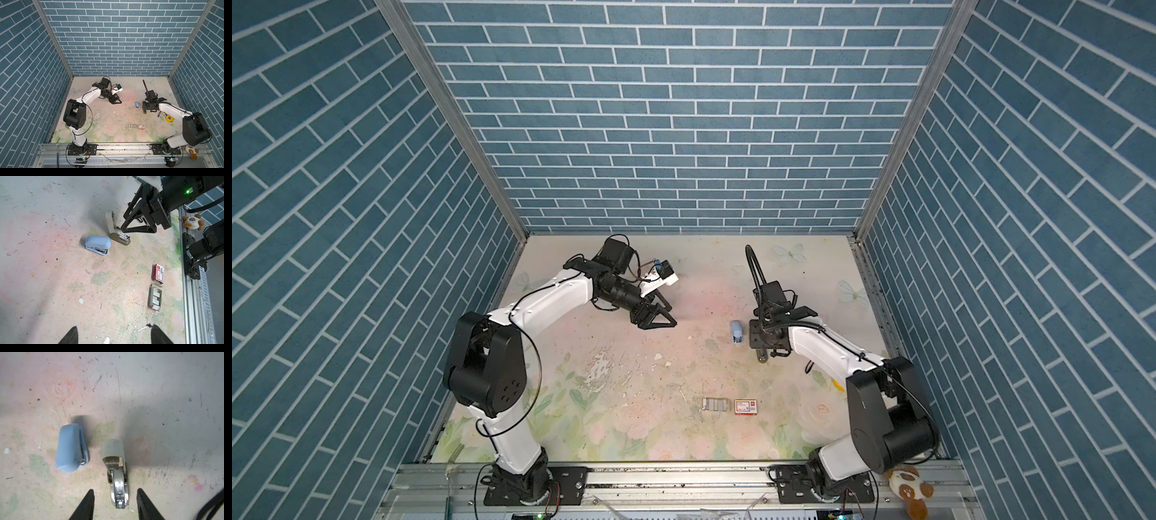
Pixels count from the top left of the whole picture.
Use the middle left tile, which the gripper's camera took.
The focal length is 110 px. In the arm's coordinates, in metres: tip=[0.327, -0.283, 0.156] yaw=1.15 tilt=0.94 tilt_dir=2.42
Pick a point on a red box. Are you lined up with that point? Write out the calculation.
Red box: at (159, 273)
Spot straight below the gripper: (85, 324)
Error right in the image ~ 0.203 m
Error up in the image ~ 0.122 m
Image right, in the arm's axes = (cos(yaw), sin(yaw)) = (cos(1.15), sin(1.15)) = (0.408, 0.913)
Image up, in the arm's axes = (-sin(yaw), cos(yaw)) = (-0.913, 0.408)
Move = error right * image right + error up * image up = 0.203 * (0.408, 0.913) + 0.122 * (-0.913, 0.408) = (-0.029, 0.235) m
Target = tip + move = (0.327, -0.283) + (-0.029, 0.235) = (0.298, -0.048) m
Length of the move = sqrt((-0.029)**2 + 0.235**2) = 0.237 m
Lined up (within 0.02 m)? 0.237 >= 0.02, so no
